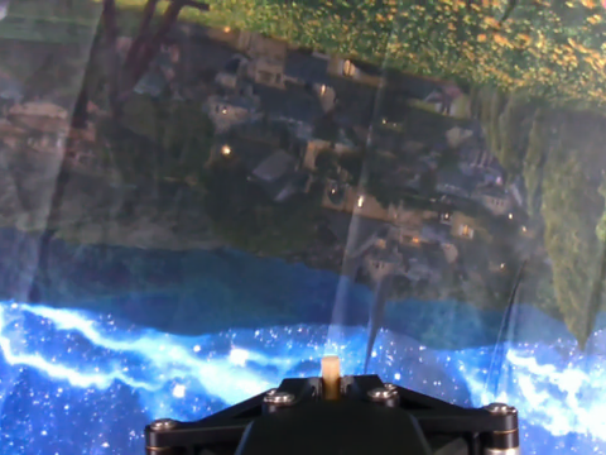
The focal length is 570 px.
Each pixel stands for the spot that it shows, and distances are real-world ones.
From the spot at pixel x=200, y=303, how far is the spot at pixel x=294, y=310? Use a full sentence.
The vector from the spot at pixel x=200, y=303 to the spot at pixel x=294, y=310 has a length of 7.8 cm.
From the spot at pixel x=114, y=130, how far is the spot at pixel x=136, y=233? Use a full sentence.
The vector from the spot at pixel x=114, y=130 to the spot at pixel x=136, y=233 has a length of 8.5 cm.
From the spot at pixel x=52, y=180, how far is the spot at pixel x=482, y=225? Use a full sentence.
The vector from the spot at pixel x=52, y=180 to the spot at pixel x=482, y=225 has a length of 36.5 cm.
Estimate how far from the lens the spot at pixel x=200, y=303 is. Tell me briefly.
The depth of the spot at pixel x=200, y=303 is 43.7 cm.
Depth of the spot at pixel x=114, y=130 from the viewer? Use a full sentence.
The camera sees the spot at pixel x=114, y=130 at a depth of 43.9 cm.
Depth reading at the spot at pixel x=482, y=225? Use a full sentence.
The camera is separated from the spot at pixel x=482, y=225 by 46.0 cm.
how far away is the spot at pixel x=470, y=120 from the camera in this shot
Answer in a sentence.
The distance from the camera to the spot at pixel x=470, y=120 comes out to 46.3 cm.
